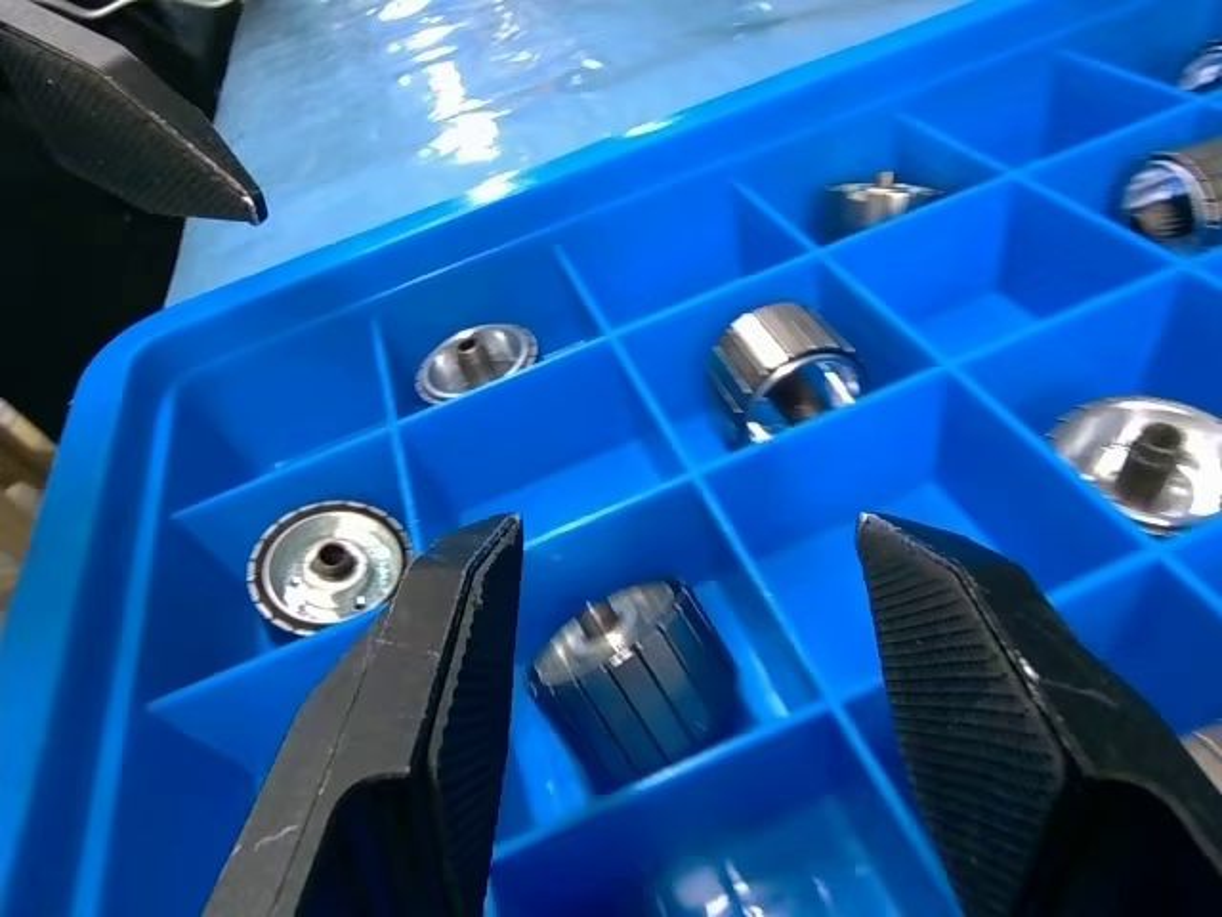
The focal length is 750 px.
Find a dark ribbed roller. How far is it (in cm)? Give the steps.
Position in the image: (631, 690)
Edges: (556, 727), (717, 635)
Size in pixels = √((717 - 556)² + (727 - 635)²) = 185 px
Real size ≈ 3.4 cm
Distance from the camera = focal length · real size / size in pixels = 750 · 3.4 / 185 = 13.8 cm
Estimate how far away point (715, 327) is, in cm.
17.6
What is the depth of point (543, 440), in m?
0.18
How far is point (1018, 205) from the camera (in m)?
0.18
